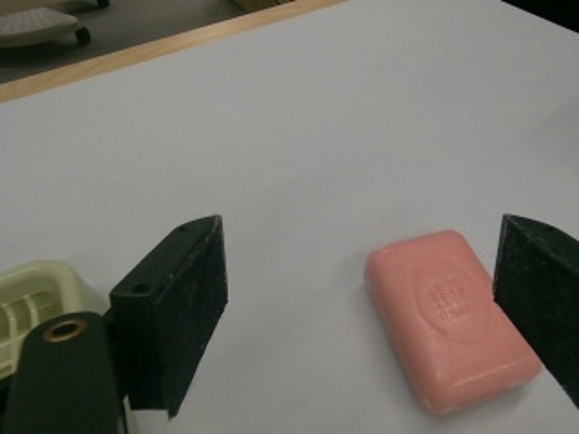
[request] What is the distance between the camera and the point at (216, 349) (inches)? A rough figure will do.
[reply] 7
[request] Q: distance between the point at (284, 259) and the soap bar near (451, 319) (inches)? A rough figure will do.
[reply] 4
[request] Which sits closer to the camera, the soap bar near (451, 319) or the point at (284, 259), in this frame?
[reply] soap bar near (451, 319)
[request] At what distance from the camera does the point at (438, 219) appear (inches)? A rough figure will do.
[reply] 9
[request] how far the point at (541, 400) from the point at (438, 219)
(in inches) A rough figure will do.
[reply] 4
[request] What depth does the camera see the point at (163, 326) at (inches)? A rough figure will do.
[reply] 3
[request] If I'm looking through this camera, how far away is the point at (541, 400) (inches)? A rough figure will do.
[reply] 6
